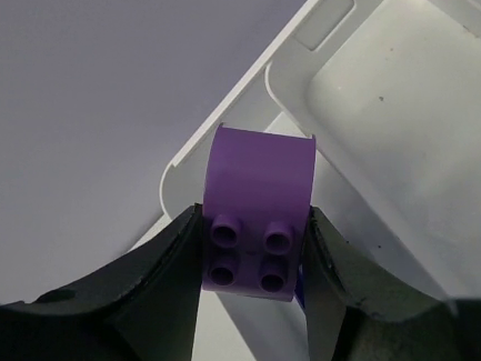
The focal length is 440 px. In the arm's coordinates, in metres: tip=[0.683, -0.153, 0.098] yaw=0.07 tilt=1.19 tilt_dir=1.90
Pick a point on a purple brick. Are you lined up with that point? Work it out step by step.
Purple brick: at (258, 211)
Where the gripper would land if lowered vertically: (253, 215)
Gap right in the picture ~ 0.013 m
Gap up in the picture ~ -0.001 m
Picture right, in the arm's axes = (cos(yaw), sin(yaw)) = (cos(0.07), sin(0.07)) = (0.998, 0.070)
Picture up, in the arm's axes = (-sin(yaw), cos(yaw)) = (-0.070, 0.998)
Move = gap right * picture right + gap up * picture up = 0.013 * (0.998, 0.070) + (-0.001) * (-0.070, 0.998) = (0.013, 0.000) m
Goal = tip + move = (0.683, -0.153) + (0.013, 0.000) = (0.696, -0.153) m
Distance to move = sqrt(0.013**2 + 0.000**2) = 0.013 m
Lined up (within 0.02 m)? 0.013 < 0.02, so yes
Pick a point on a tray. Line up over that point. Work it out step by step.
Tray: at (450, 128)
Where the gripper would land if lowered vertically: (253, 215)
Gap right in the picture ~ 0.053 m
Gap up in the picture ~ 0.042 m
Picture right, in the arm's axes = (cos(yaw), sin(yaw)) = (cos(0.07), sin(0.07)) = (0.998, 0.070)
Picture up, in the arm's axes = (-sin(yaw), cos(yaw)) = (-0.070, 0.998)
Move = gap right * picture right + gap up * picture up = 0.053 * (0.998, 0.070) + 0.042 * (-0.070, 0.998) = (0.050, 0.046) m
Goal = tip + move = (0.683, -0.153) + (0.050, 0.046) = (0.733, -0.107) m
Distance to move = sqrt(0.050**2 + 0.046**2) = 0.068 m
Lined up before moving (within 0.02 m)? 0.068 >= 0.02, so no
